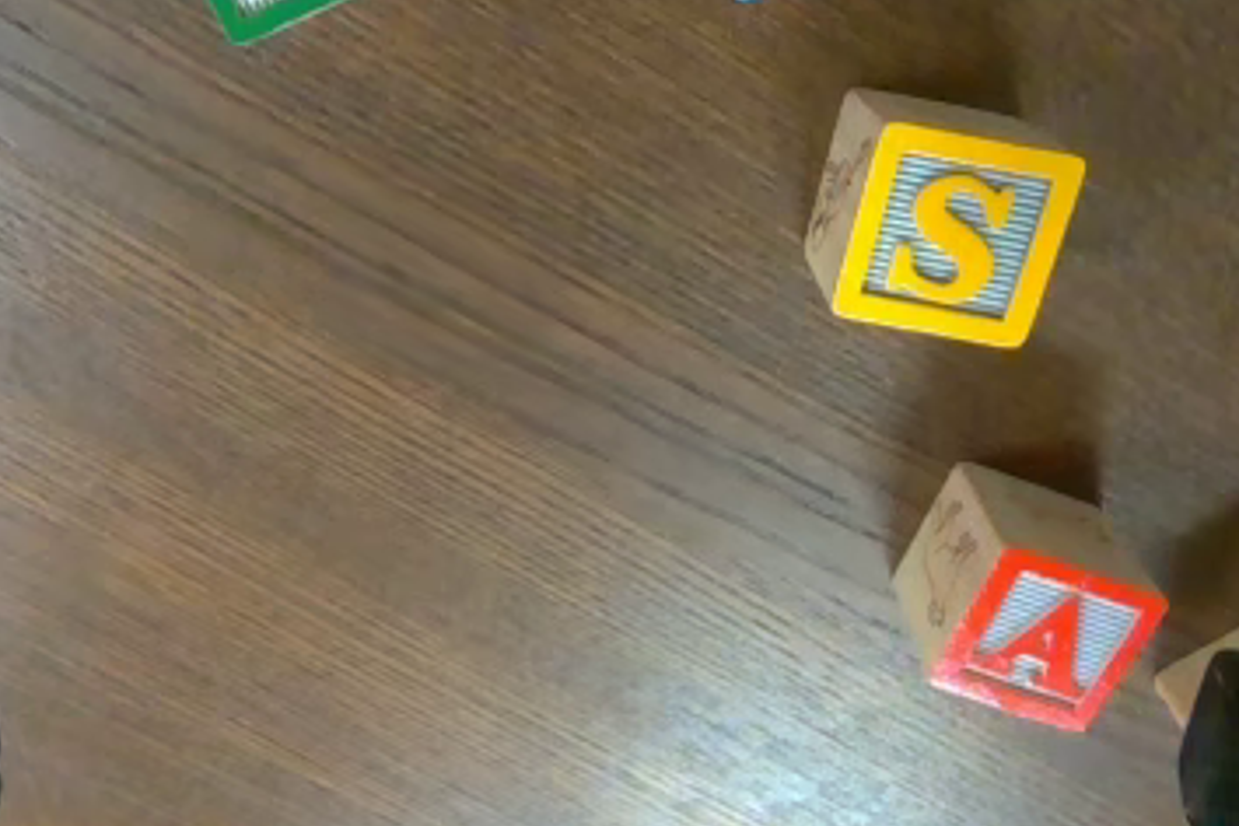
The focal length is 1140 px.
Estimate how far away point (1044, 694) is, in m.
0.193
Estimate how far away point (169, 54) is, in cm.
19.4
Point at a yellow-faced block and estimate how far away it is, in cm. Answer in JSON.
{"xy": [946, 194], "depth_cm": 16.3}
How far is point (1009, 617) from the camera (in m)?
0.188
